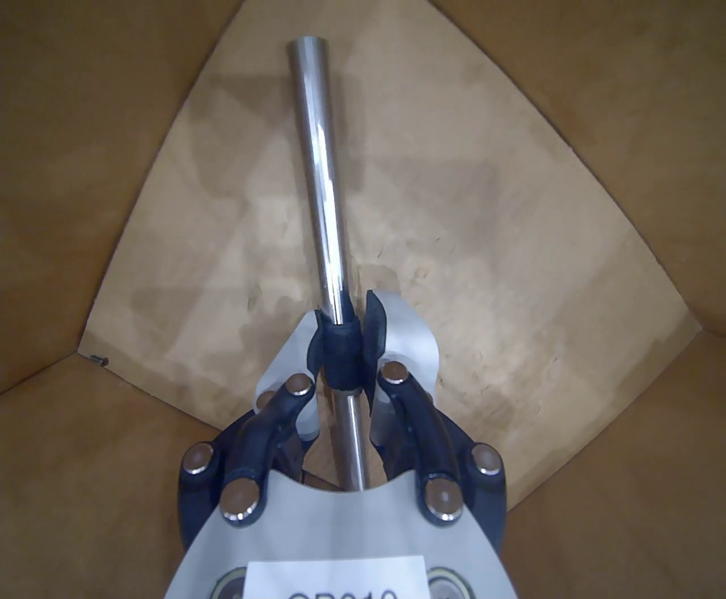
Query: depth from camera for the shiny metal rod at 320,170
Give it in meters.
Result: 0.117 meters
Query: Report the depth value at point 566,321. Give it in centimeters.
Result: 14.9 centimeters
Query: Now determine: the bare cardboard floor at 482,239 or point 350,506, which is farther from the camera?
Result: the bare cardboard floor at 482,239
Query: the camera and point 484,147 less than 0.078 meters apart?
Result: no
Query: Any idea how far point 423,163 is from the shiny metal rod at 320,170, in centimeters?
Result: 4.9 centimeters
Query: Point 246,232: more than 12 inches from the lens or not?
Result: no
